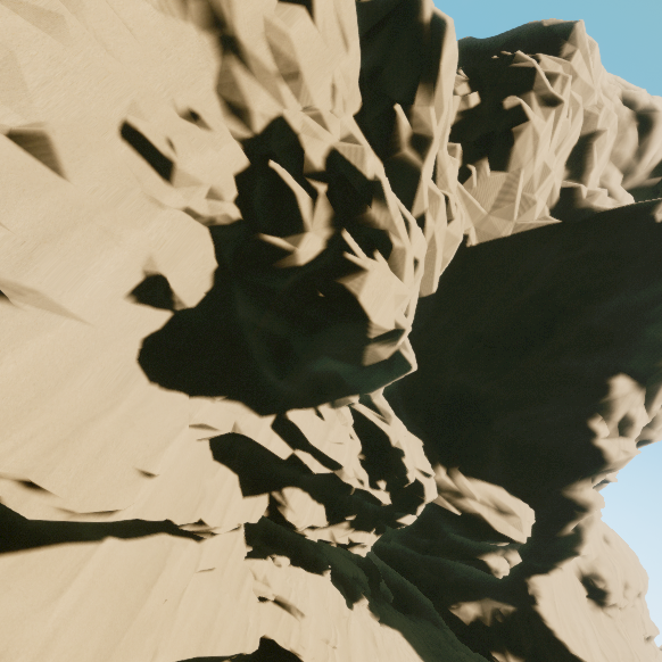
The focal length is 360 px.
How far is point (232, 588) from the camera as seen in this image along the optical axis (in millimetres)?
11803

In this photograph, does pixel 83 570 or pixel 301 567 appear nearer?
pixel 83 570

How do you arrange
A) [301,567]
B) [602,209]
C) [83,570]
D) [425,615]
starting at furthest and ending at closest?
1. [425,615]
2. [602,209]
3. [301,567]
4. [83,570]

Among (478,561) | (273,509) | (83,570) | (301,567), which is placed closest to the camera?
(83,570)

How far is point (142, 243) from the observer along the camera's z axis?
7.44m

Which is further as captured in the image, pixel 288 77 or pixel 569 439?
pixel 569 439

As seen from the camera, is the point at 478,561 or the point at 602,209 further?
the point at 478,561

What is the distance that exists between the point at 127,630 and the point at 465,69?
23906mm

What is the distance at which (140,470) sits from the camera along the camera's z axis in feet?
26.3

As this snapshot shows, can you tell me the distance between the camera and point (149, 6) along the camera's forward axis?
21.3ft

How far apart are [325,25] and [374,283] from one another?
628 centimetres

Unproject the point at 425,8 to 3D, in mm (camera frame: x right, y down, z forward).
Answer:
(2738, -9277, 10299)

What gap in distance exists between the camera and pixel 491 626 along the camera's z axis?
75.9 feet

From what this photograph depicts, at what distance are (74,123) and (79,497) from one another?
6.44 m

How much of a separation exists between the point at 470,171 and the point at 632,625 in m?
33.5

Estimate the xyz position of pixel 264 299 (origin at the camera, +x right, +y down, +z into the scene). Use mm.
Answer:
(-1818, -862, 10011)

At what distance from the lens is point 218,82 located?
26.5 feet

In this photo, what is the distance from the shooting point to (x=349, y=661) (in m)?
15.6

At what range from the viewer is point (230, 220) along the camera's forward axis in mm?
8812

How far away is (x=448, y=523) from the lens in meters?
22.0

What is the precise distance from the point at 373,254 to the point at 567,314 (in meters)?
16.6

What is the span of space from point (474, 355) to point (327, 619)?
15.6 meters

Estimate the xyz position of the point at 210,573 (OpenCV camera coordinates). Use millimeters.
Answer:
(-3737, 7579, 11541)
